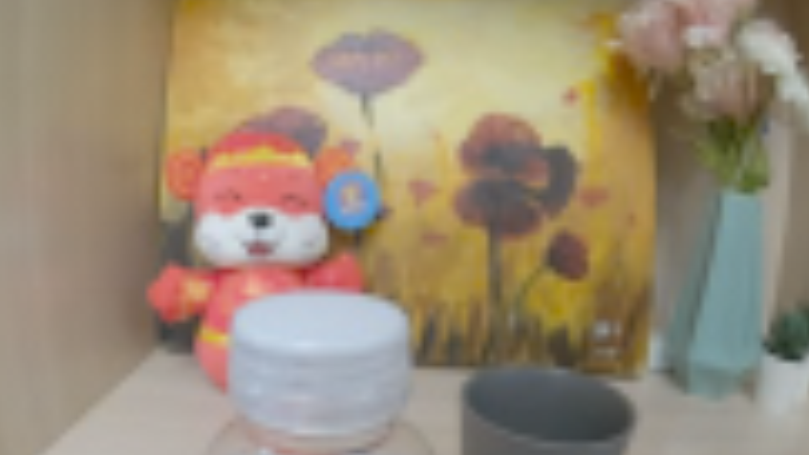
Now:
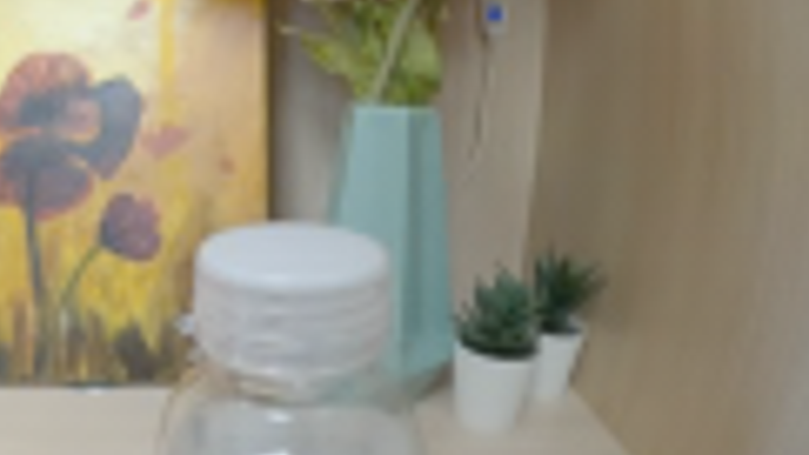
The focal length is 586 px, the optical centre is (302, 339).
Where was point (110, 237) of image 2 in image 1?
[554, 260]
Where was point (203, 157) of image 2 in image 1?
[617, 212]
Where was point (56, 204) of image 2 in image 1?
[514, 230]
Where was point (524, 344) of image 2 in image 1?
[799, 355]
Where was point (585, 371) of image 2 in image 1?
out of view
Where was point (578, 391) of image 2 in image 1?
out of view
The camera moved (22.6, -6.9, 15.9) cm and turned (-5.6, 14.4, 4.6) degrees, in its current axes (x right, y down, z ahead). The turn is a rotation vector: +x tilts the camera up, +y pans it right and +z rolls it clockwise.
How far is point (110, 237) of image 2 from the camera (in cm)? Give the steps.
Match in image 1: (554, 260)
Lens distortion: too large to triangulate
Depth ~ 38.6 cm
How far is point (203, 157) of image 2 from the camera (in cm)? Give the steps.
Match in image 1: (617, 212)
Lens distortion: too large to triangulate
Depth ~ 38.0 cm
